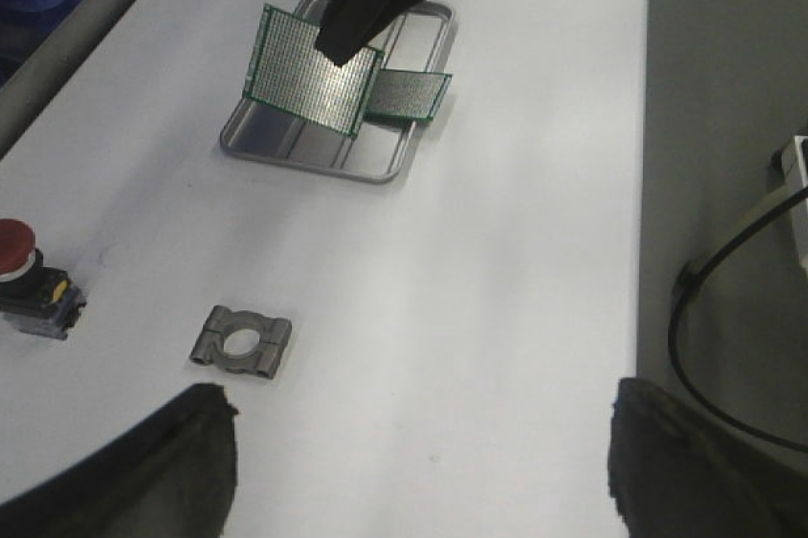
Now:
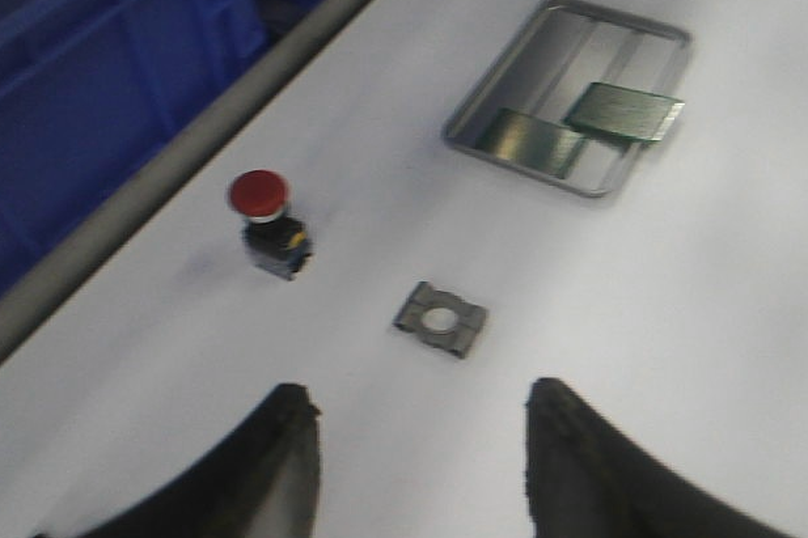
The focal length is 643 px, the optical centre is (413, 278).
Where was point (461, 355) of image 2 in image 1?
[269, 375]
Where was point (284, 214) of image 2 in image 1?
[38, 264]
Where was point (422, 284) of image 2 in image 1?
[216, 309]
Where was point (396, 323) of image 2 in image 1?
[193, 358]
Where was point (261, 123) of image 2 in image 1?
[4, 165]
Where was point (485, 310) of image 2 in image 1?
[287, 322]
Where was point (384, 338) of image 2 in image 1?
[182, 376]
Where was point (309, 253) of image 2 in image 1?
[82, 302]
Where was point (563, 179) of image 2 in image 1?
[351, 170]
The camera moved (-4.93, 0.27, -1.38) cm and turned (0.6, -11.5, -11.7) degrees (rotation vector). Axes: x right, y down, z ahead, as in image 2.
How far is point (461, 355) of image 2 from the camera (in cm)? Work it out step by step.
Match in image 1: (269, 375)
Lens distortion: small
Without the rotation = (269, 375) rotated by (-0.6, 11.5, 11.7) degrees = (383, 362)
Parallax in x = 383 - 461 = -78 px
Pixels from centre = 383 - 413 = -30 px
Depth = (focal length × move right - pixels from centre × move ahead) / parallax = (643 × (-4.93) - (-30) × (-1.38)) / (-78) = (-3169.99 - 41.4) / (-78) = -3211.39 / (-78) = 41.2 cm
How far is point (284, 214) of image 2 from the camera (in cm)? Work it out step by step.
Match in image 1: (38, 264)
Lens distortion: small
Without the rotation = (38, 264) rotated by (-0.6, 11.5, 11.7) degrees = (203, 215)
Parallax in x = 203 - 284 = -81 px
Pixels from centre = 203 - 413 = -210 px
Depth = (focal length × move right - pixels from centre × move ahead) / parallax = (643 × (-4.93) - (-210) × (-1.38)) / (-81) = (-3169.99 - 289.8) / (-81) = -3459.79 / (-81) = 42.7 cm
